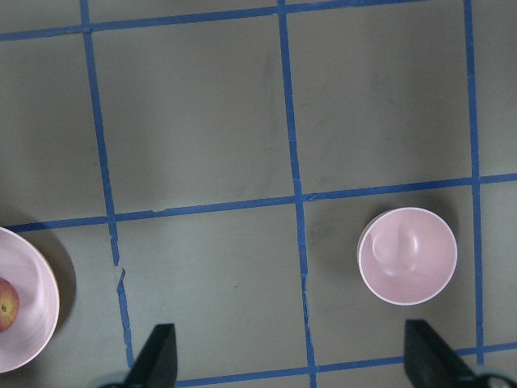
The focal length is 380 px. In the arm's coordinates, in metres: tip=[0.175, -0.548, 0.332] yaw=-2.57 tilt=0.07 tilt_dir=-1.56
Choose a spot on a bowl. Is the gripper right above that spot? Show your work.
Bowl: pixel (407, 255)
Where the gripper would land: (262, 228)
Error right in the image ≈ 0.194 m
Error up in the image ≈ -0.042 m
Image right, in the arm's axes = (cos(yaw), sin(yaw)) = (cos(-2.57), sin(-2.57)) = (-0.841, -0.541)
Image up, in the arm's axes = (-sin(yaw), cos(yaw)) = (0.541, -0.841)
Move = error right × image right + error up × image up = 0.194 × (-0.841, -0.541) + (-0.042) × (0.541, -0.841) = (-0.186, -0.070) m
New position = tip + move = (0.175, -0.548) + (-0.186, -0.070) = (-0.011, -0.618) m
Distance to move = √((-0.186)² + (-0.070)²) = 0.199 m
Lined up (within 0.02 m)? 0.199 ≥ 0.02, so no
